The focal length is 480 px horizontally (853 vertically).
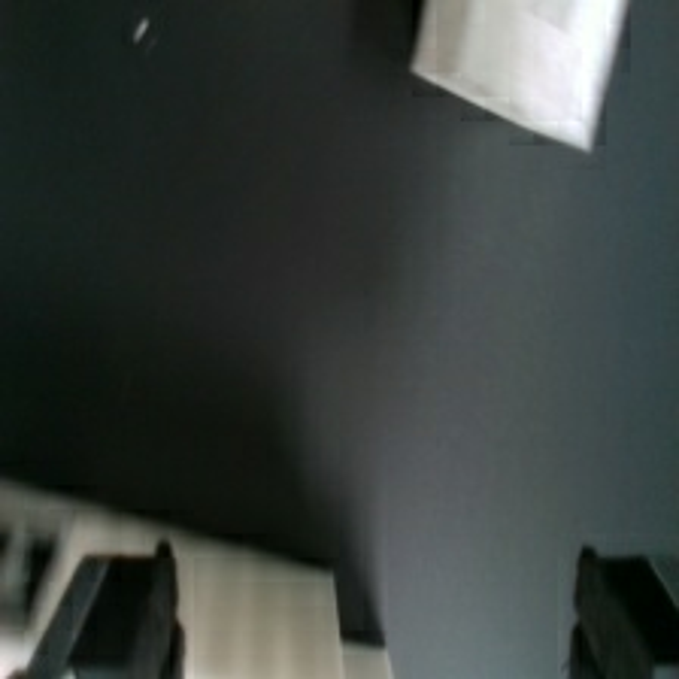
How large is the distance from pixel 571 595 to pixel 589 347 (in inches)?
1.96

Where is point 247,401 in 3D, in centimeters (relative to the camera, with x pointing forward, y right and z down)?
(13.1, -2.7, 1.0)

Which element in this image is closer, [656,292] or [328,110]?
[328,110]

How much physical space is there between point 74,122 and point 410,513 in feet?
0.35

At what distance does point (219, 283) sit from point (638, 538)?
14.3 cm

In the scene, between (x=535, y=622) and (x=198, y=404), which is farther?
(x=535, y=622)

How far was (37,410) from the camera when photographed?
0.409 ft

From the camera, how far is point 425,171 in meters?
0.13

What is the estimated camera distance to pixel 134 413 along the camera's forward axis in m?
0.13

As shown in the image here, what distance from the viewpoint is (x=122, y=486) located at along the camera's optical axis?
13.1cm

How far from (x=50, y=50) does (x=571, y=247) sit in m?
0.14

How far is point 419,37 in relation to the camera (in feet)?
0.38

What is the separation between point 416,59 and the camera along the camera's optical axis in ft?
0.39

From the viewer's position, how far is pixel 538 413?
0.480ft

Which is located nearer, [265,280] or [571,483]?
[265,280]

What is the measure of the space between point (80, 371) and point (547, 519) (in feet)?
0.46

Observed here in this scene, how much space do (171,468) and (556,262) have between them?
113mm

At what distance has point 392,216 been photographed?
12.8 cm

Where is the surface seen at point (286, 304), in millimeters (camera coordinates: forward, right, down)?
(129, -16, -4)

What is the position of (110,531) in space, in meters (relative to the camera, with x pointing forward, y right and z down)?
(0.131, -0.064, 0.030)

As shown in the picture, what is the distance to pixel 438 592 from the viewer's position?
153mm
